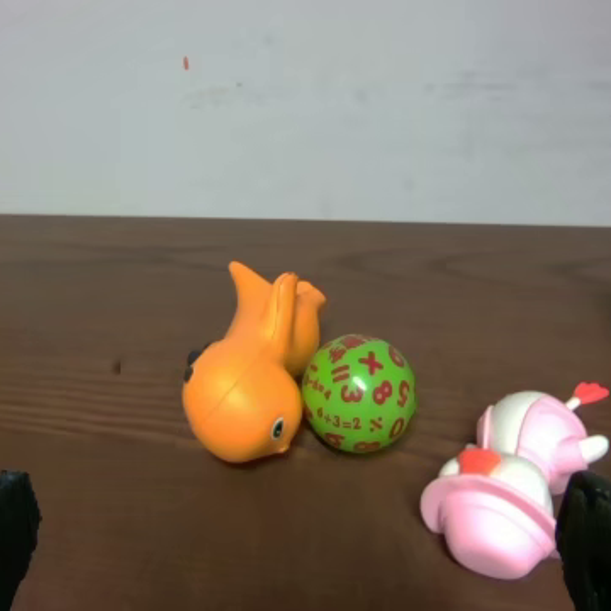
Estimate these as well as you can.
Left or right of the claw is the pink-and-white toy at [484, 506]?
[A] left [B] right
B
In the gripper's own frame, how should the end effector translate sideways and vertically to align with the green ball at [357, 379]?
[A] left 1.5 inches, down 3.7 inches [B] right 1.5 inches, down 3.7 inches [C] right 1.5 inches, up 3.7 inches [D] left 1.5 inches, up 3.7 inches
B
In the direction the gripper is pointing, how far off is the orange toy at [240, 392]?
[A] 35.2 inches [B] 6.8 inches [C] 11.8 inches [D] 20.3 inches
B
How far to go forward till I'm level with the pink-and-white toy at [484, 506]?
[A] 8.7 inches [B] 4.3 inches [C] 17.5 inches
B
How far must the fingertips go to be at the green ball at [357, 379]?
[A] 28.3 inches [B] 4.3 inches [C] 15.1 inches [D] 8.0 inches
D
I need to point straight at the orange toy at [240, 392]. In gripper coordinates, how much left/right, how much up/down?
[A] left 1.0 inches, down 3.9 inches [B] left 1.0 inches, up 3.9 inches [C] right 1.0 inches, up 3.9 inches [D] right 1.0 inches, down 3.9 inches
A
